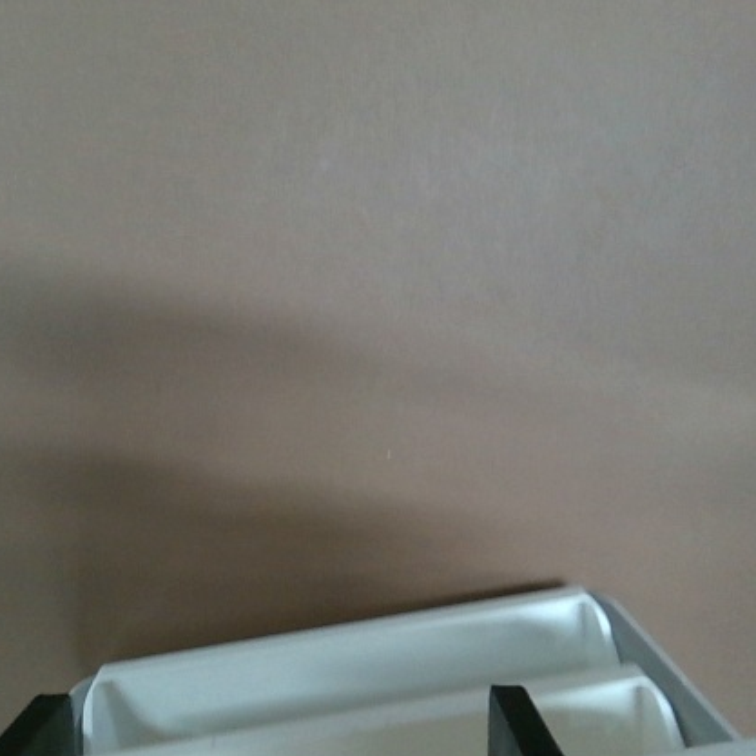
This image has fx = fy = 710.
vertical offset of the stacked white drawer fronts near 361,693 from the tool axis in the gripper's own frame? down by 8.2 cm
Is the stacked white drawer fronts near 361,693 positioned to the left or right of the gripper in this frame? right
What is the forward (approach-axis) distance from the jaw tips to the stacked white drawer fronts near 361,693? 18.2 cm
